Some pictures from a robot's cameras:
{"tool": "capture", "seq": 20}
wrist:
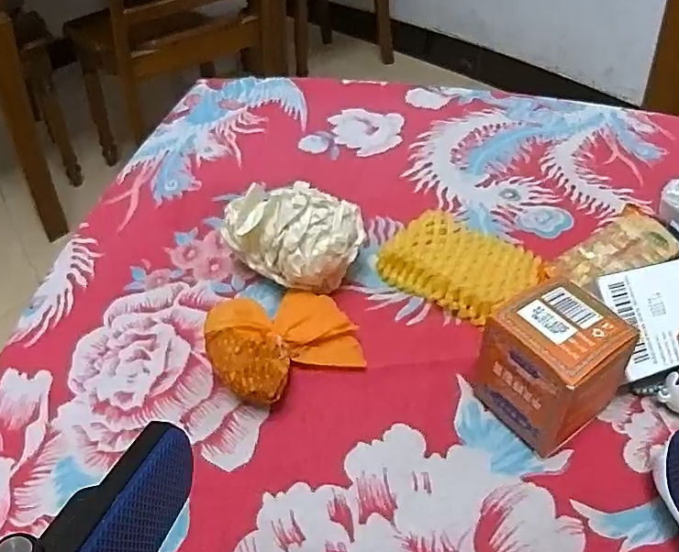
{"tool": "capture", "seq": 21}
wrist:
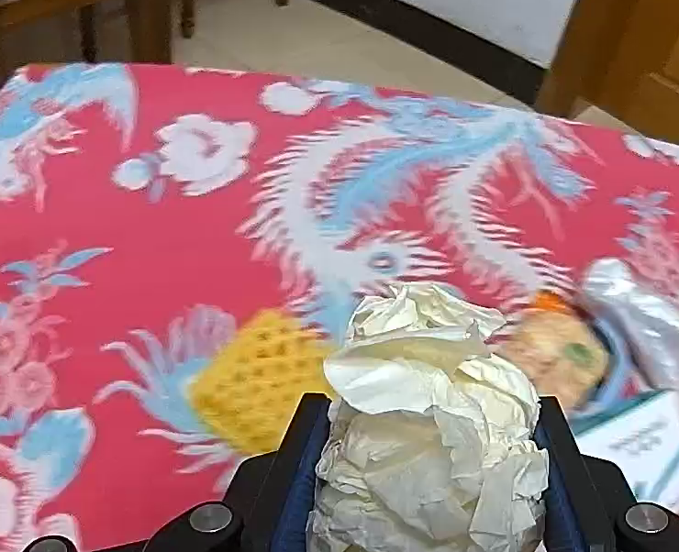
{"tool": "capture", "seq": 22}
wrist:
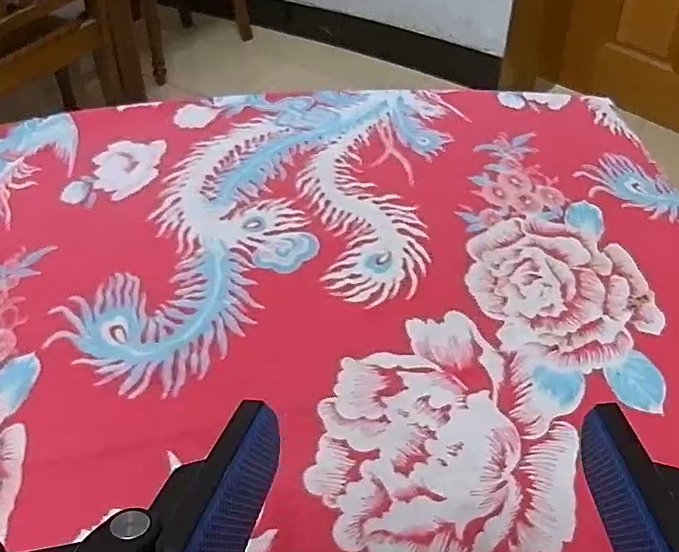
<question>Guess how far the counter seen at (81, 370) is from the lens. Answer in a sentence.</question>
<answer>Measured from the camera, the counter seen at (81, 370) is 27.1 centimetres away.</answer>
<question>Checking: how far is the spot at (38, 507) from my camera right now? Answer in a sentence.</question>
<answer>The spot at (38, 507) is at a depth of 21.9 centimetres.</answer>
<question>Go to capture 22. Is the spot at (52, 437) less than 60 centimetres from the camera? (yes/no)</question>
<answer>Yes.</answer>
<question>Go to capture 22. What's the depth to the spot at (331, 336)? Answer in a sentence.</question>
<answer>The estimated depth of the spot at (331, 336) from the camera is 28.4 centimetres.</answer>
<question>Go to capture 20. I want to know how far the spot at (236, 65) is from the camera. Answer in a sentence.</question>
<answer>The spot at (236, 65) has a depth from the camera of 183.7 centimetres.</answer>
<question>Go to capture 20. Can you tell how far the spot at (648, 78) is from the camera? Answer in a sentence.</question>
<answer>The spot at (648, 78) sits 134.1 centimetres from the camera.</answer>
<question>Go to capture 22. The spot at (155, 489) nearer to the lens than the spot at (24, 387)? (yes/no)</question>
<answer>Yes.</answer>
